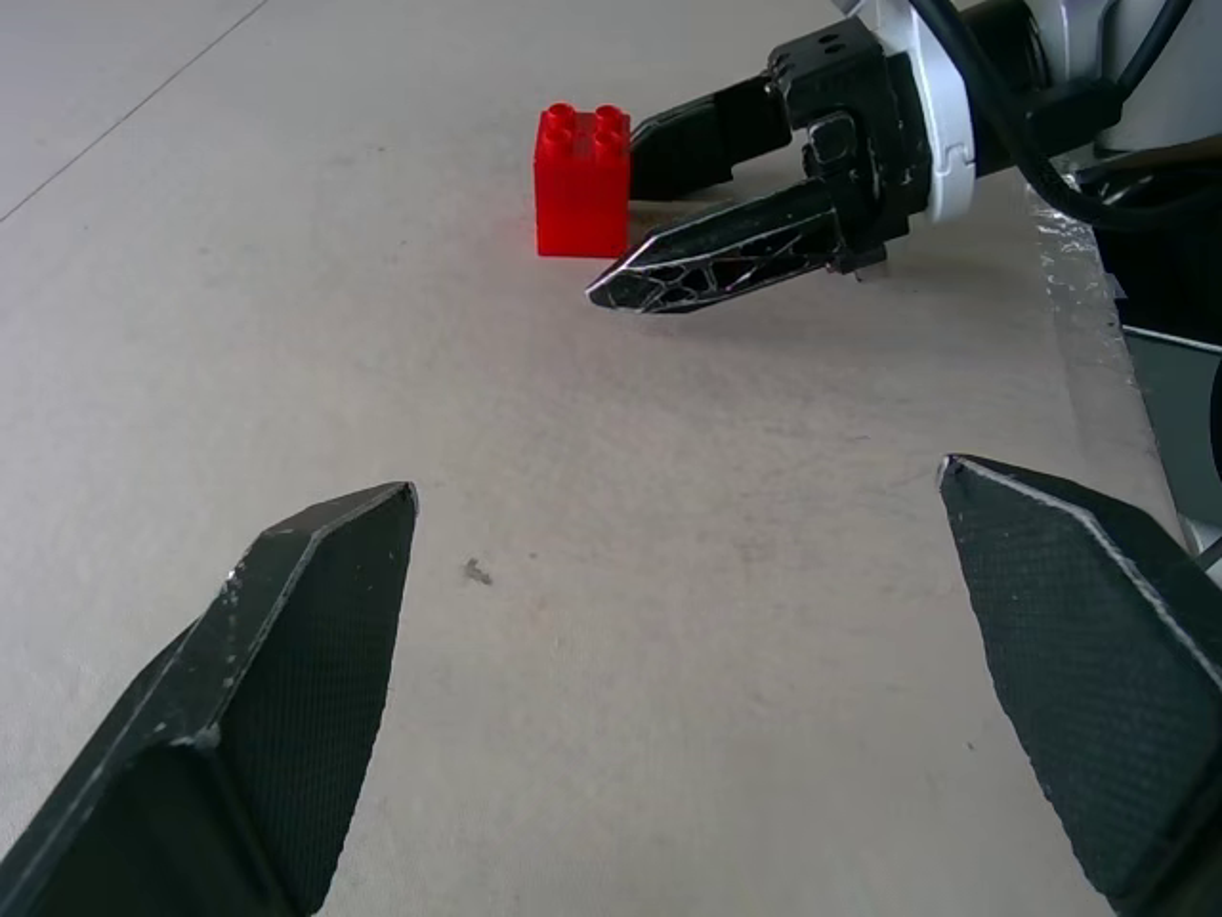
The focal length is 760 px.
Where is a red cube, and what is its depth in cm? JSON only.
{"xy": [583, 176], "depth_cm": 23.8}
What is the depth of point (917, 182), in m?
0.205
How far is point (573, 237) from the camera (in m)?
0.260
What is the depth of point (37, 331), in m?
0.243
